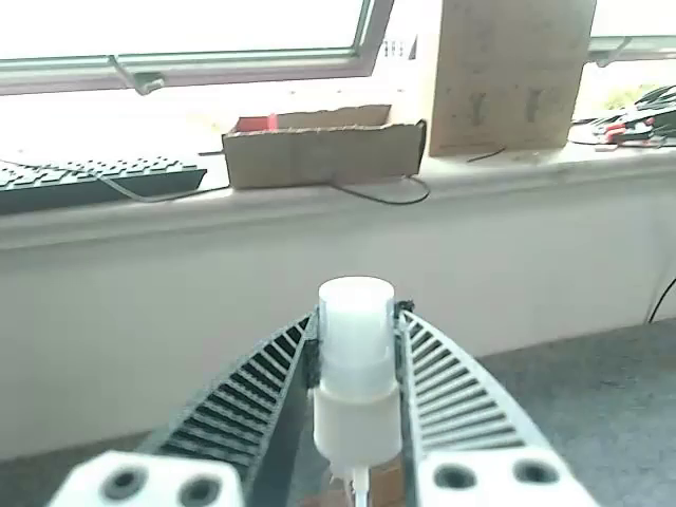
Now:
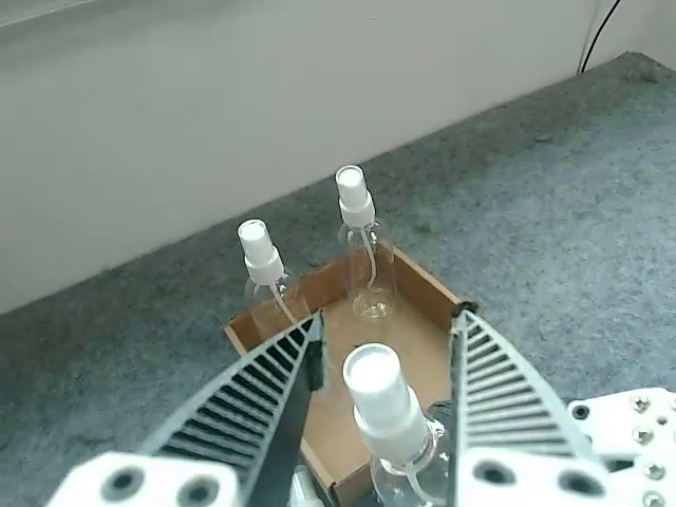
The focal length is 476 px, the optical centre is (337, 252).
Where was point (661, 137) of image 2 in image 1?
out of view
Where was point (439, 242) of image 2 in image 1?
hidden
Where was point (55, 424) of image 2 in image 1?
out of view
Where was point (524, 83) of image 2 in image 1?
[592, 324]
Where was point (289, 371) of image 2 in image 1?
on the gripper
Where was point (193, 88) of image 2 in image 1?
[307, 283]
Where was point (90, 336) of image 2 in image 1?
hidden
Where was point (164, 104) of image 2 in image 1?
[281, 291]
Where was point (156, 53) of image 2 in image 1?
[288, 255]
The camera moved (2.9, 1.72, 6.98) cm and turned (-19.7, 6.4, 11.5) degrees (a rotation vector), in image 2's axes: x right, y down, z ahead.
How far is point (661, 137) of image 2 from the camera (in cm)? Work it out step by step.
Same point in image 1: out of view, so can't triangulate
Depth ≈ 52.9 cm
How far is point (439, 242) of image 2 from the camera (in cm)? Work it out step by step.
Same point in image 1: hidden, so can't triangulate
Depth ≈ 46.0 cm
